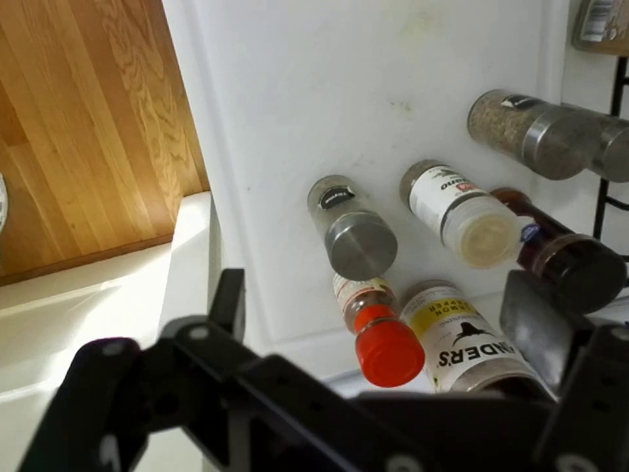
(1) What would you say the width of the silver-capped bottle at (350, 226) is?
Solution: Approximately 3.9 cm
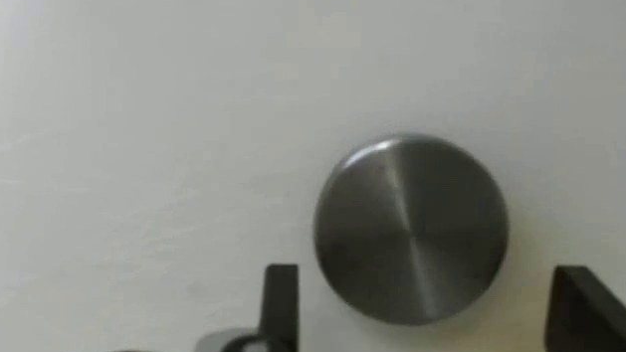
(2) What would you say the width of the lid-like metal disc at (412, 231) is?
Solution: Approximately 4.4 cm
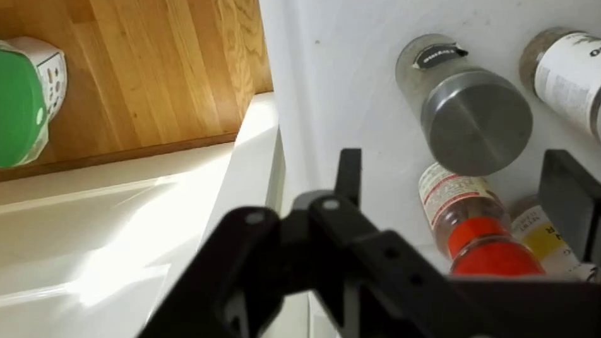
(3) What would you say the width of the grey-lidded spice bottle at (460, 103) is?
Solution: Approximately 4.0 cm
